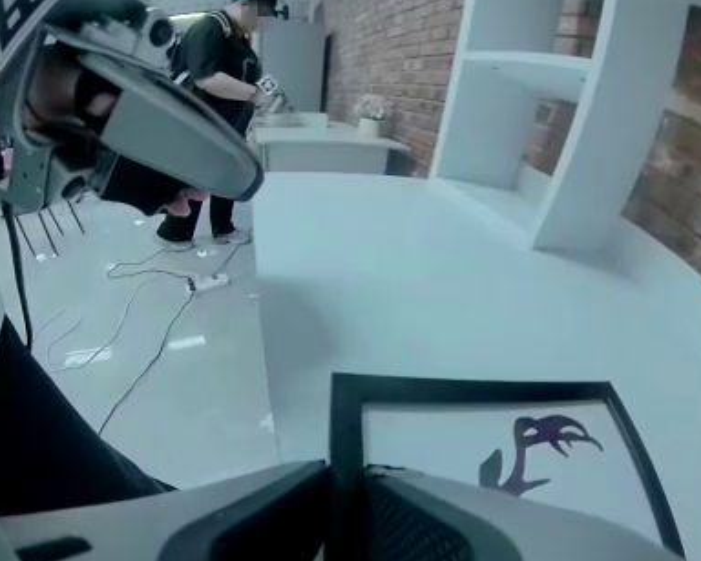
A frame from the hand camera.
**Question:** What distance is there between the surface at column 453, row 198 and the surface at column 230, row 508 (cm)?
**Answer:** 53.6 centimetres

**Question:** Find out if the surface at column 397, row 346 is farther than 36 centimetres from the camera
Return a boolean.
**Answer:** false

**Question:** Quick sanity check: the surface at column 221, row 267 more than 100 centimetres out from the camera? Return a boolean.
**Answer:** true

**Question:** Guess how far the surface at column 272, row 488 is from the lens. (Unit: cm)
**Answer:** 7.0 centimetres

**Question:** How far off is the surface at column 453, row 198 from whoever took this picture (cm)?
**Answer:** 49.3 centimetres

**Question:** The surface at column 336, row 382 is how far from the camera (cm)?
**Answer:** 15.0 centimetres

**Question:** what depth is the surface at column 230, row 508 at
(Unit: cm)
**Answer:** 5.5 centimetres

